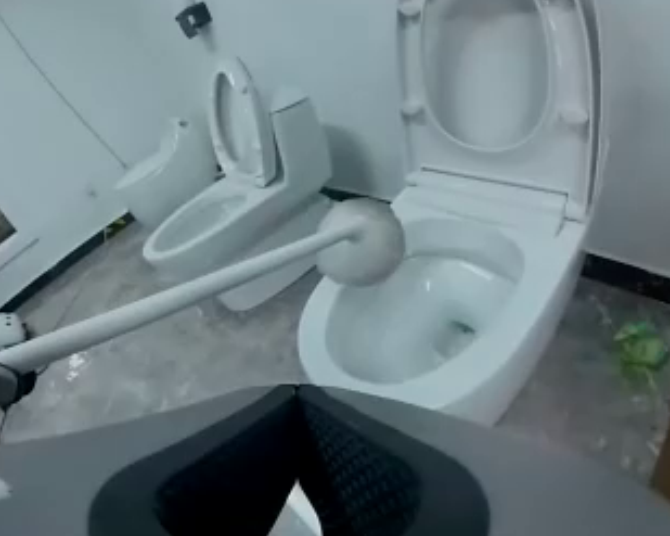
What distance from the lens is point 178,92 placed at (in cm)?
199.8

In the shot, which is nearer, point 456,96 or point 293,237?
point 456,96

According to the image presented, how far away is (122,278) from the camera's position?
5.711 feet

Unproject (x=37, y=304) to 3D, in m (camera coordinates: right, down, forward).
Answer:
(-2.150, 0.349, 1.868)

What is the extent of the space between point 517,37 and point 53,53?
277.4 centimetres

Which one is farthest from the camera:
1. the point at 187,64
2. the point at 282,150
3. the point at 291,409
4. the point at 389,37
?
the point at 187,64

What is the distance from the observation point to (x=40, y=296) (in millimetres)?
1952

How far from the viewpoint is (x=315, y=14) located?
89.9 cm

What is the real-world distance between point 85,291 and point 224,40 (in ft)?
5.73

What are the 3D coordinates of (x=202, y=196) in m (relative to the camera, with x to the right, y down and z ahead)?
(-0.520, -0.275, 1.200)

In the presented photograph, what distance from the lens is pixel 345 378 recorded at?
456mm

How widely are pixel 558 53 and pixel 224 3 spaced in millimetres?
1388

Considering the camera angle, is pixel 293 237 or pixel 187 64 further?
pixel 187 64

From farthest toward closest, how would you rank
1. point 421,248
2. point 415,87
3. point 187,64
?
point 187,64
point 421,248
point 415,87

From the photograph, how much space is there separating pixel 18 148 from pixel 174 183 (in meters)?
1.35

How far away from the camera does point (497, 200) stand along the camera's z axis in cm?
58.3

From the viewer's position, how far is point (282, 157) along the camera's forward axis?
100.8 centimetres

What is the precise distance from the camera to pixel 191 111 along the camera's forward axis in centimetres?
205.2

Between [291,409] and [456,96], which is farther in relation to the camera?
[456,96]

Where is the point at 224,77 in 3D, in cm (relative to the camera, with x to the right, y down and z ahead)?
(-36.9, -64.3, 94.9)

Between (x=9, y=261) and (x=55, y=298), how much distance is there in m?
0.57

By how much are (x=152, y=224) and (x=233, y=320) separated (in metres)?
1.05

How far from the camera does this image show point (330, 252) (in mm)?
366
